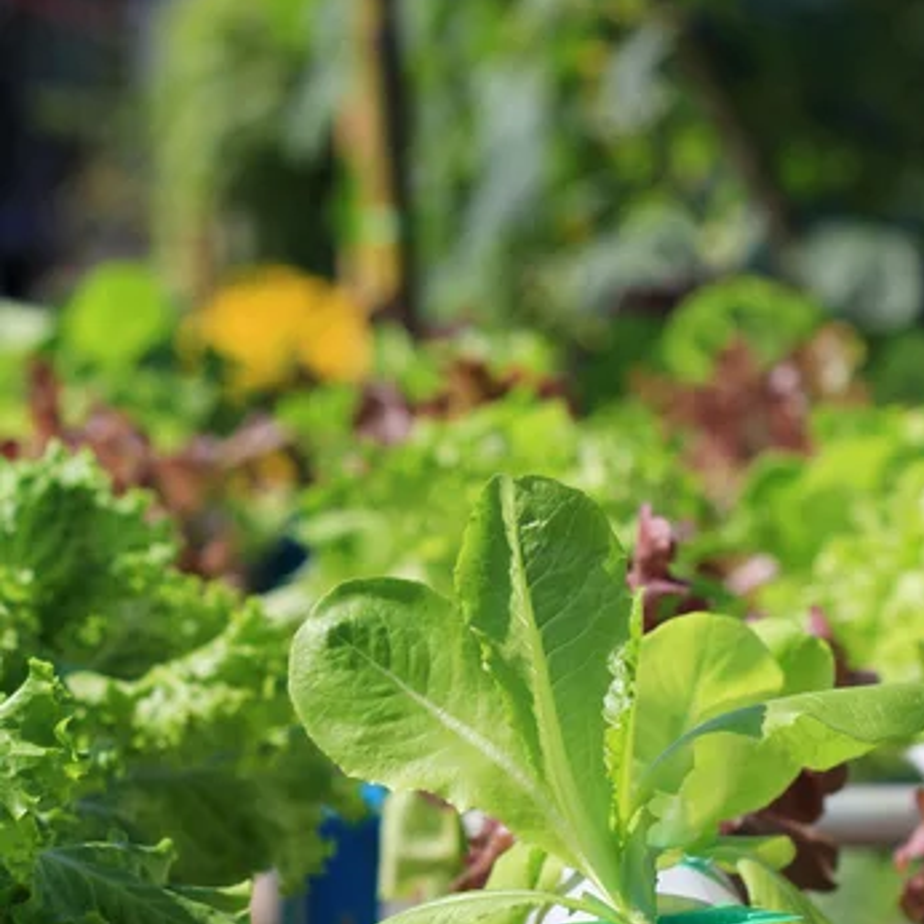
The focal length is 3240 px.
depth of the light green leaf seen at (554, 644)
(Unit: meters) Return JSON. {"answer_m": 0.903}
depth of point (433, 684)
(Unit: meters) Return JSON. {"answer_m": 0.907}
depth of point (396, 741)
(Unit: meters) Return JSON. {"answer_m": 0.903}
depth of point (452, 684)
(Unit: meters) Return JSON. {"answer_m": 0.908}
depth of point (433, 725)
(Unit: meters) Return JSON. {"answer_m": 0.908}
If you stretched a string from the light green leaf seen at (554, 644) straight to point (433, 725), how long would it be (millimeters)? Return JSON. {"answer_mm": 41}
